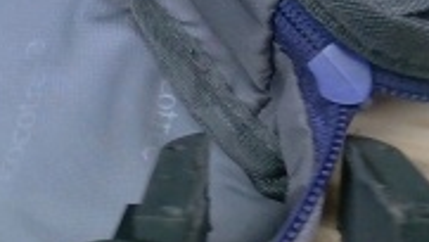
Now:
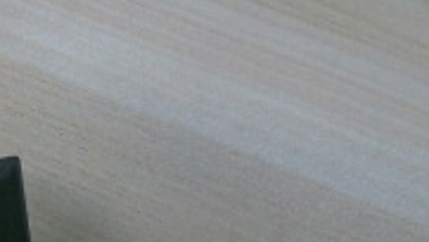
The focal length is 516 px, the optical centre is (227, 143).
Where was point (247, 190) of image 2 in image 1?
out of view
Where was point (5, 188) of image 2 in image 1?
on the gripper
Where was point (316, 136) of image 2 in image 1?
out of view
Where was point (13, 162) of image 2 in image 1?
on the gripper
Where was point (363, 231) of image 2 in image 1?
out of view
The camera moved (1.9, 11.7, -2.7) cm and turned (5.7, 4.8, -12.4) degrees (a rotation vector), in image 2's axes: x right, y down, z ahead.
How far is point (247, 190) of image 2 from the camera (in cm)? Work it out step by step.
Same point in image 1: out of view, so can't triangulate
Depth ≈ 10.5 cm
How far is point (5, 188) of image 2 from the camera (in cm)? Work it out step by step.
Same point in image 1: it moves with the camera, so can't triangulate
Depth ≈ 7.6 cm
